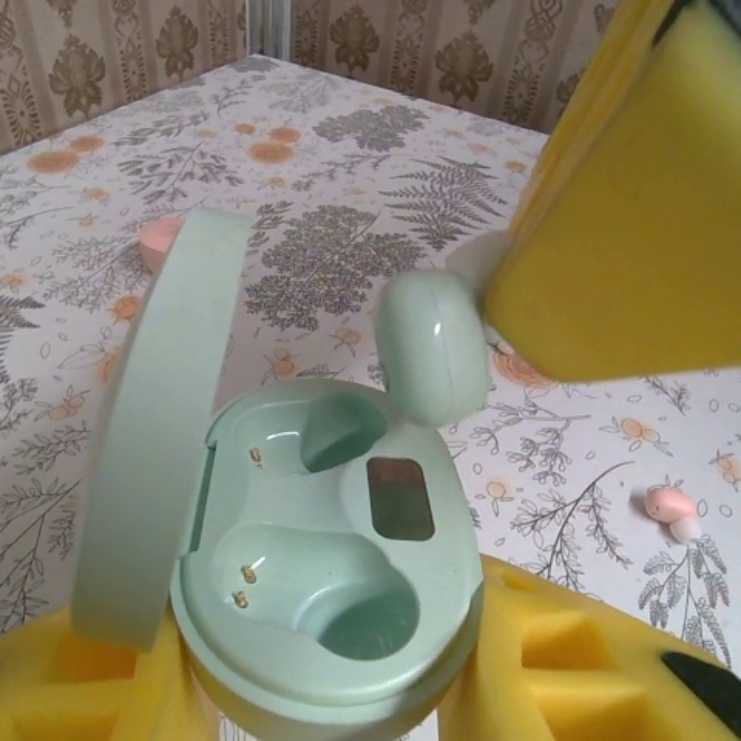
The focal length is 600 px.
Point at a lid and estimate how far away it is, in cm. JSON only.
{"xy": [148, 459], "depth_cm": 5.2}
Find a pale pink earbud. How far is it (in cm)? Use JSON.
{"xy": [670, 505], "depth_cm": 27.2}
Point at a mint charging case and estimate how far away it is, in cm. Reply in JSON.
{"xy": [300, 524], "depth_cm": 8.0}
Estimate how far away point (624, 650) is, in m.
0.063
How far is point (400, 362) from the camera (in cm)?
7.6
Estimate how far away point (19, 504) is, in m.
0.265
